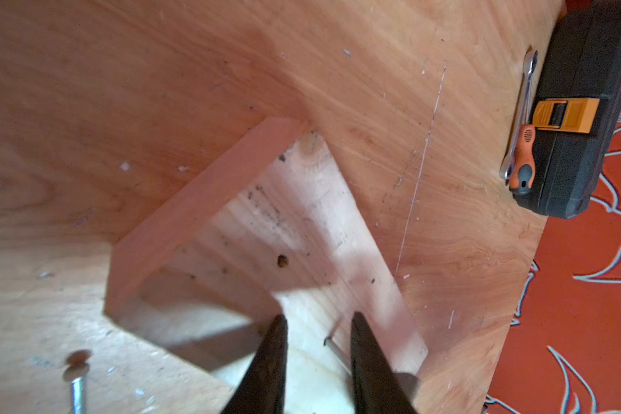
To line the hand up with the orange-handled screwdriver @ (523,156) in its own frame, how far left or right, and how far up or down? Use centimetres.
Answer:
right 26.1, then down 2.2
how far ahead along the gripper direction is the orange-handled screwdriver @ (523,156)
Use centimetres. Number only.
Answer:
23.2
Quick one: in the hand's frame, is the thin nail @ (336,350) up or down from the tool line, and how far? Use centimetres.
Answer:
down 3.4
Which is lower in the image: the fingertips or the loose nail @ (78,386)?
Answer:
the loose nail @ (78,386)
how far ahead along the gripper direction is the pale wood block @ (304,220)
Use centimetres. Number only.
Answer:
1.5
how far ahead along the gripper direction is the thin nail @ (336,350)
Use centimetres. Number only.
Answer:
1.2
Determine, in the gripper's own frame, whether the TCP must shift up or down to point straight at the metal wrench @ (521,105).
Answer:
up
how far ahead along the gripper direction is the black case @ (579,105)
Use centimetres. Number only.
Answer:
24.2
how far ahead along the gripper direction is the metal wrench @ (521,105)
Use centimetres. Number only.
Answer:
24.6
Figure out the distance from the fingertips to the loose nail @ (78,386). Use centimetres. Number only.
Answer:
9.2
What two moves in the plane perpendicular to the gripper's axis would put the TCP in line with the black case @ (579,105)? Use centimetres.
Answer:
right 31.5, then up 3.4
